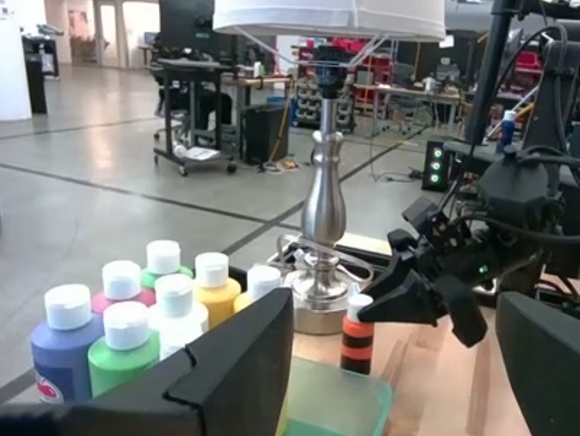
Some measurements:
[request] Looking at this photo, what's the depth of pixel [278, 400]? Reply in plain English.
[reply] The camera sees pixel [278, 400] at a depth of 94mm.
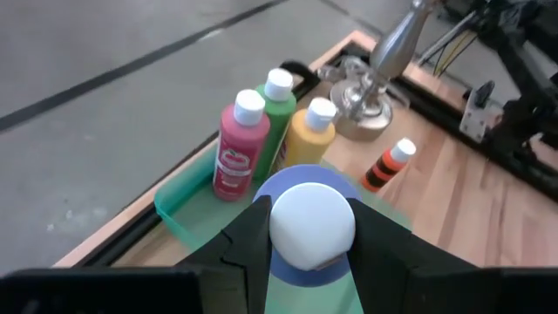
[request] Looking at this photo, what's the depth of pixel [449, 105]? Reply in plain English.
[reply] The camera sees pixel [449, 105] at a depth of 620mm.
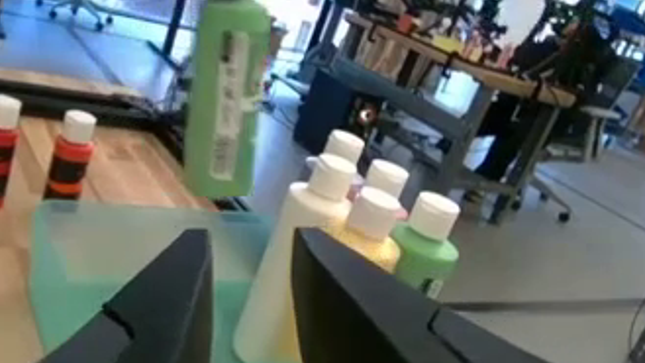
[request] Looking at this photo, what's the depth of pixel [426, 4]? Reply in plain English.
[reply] The camera sees pixel [426, 4] at a depth of 3665mm.
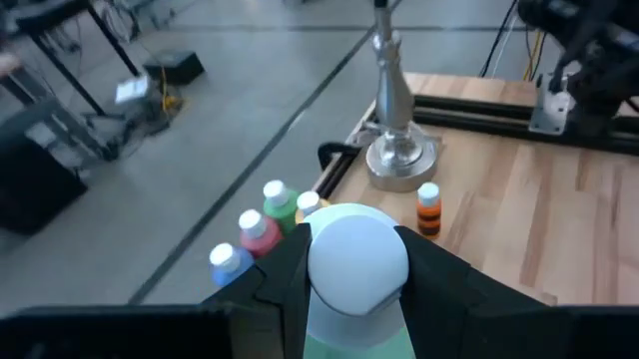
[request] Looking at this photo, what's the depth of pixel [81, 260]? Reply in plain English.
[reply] The camera sees pixel [81, 260] at a depth of 1854mm.
